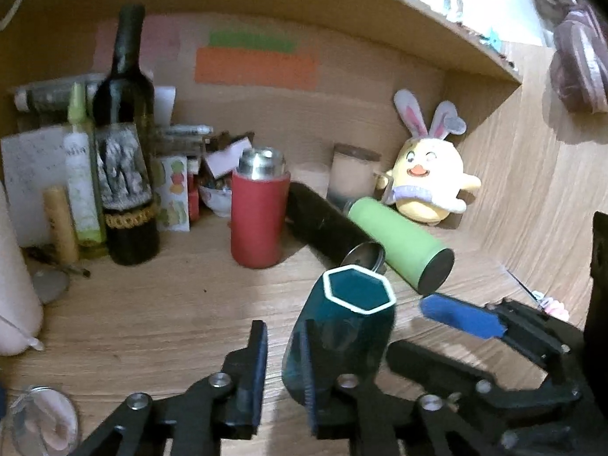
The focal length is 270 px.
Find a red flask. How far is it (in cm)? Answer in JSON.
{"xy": [261, 179], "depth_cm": 25.2}
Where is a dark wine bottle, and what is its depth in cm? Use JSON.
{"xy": [122, 108], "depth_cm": 19.2}
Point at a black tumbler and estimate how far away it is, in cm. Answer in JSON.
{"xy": [314, 221], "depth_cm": 31.7}
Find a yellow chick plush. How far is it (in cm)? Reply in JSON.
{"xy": [427, 173], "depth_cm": 43.4}
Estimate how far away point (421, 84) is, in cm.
44.9
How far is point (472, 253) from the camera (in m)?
0.42
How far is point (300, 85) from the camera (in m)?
0.40
